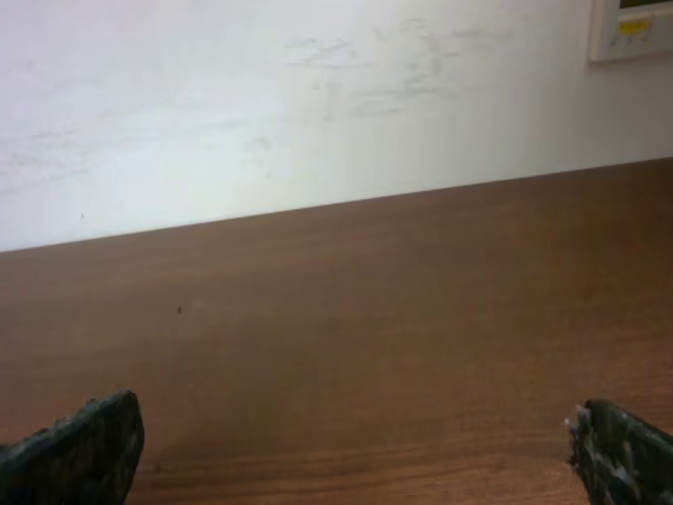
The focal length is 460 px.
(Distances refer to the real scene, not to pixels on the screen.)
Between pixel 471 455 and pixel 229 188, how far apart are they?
46.2 centimetres

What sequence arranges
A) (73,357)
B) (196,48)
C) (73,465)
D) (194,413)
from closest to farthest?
(73,465) < (194,413) < (73,357) < (196,48)

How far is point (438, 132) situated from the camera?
580 mm

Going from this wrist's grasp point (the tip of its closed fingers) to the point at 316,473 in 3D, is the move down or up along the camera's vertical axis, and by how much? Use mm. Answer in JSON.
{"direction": "down", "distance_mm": 99}

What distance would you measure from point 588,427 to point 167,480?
10.89 inches

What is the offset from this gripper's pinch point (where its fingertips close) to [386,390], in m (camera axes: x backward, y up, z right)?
(-0.229, -0.064, 0.031)

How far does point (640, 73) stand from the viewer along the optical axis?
54.3 centimetres

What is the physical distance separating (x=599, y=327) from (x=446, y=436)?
0.520 ft

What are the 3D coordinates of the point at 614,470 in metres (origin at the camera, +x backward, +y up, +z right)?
(-0.078, -0.039, 0.050)

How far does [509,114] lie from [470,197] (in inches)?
4.56

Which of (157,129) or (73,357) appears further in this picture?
(157,129)

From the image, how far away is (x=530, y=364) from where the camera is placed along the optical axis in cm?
32.2

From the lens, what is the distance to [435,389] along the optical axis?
1.042 feet

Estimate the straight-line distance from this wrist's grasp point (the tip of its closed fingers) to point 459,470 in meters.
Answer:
0.202

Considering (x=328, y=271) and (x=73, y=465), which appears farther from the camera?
(x=328, y=271)

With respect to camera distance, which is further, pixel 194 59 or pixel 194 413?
pixel 194 59

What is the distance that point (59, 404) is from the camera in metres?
0.367

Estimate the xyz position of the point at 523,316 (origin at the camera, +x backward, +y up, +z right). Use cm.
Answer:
(-36.7, -5.3, 15.5)

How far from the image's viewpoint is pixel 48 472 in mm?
70

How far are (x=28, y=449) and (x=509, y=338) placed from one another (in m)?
0.335

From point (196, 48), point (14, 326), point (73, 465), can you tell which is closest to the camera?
point (73, 465)

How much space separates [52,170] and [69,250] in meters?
0.106

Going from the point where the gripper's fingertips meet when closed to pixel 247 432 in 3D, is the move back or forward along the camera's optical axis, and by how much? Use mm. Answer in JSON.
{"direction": "forward", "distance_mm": 218}

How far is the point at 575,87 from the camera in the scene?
552mm

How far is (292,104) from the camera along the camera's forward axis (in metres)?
0.563

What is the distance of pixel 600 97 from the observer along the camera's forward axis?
0.557m

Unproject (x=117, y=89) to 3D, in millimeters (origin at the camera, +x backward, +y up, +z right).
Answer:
(-555, 195, -260)
